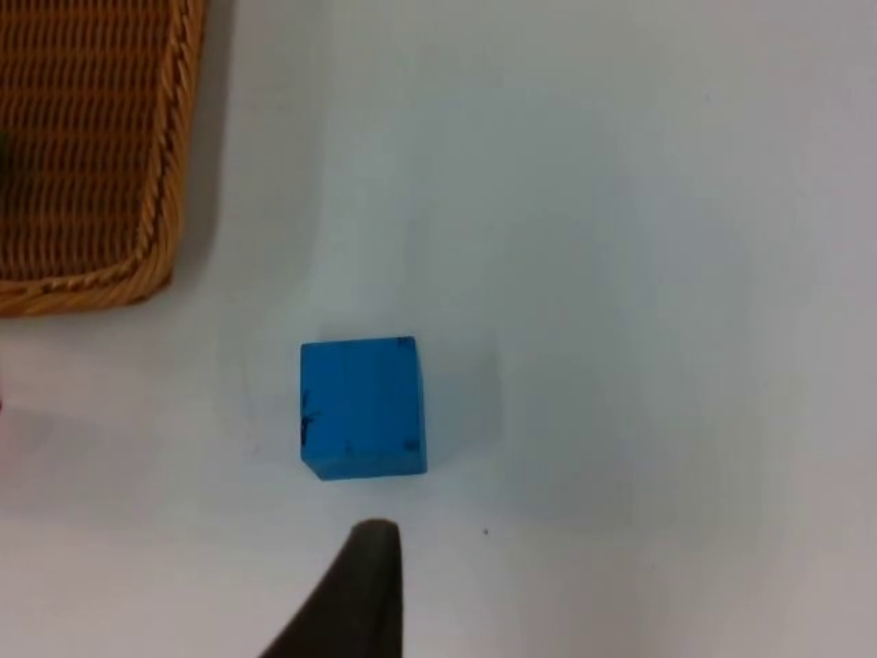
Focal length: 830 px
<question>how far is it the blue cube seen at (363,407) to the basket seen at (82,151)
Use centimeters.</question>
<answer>21.6cm</answer>
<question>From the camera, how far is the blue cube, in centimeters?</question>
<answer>34.2cm</answer>
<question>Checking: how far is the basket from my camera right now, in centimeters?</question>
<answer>43.2cm</answer>
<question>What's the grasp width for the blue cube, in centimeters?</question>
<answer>5.0cm</answer>
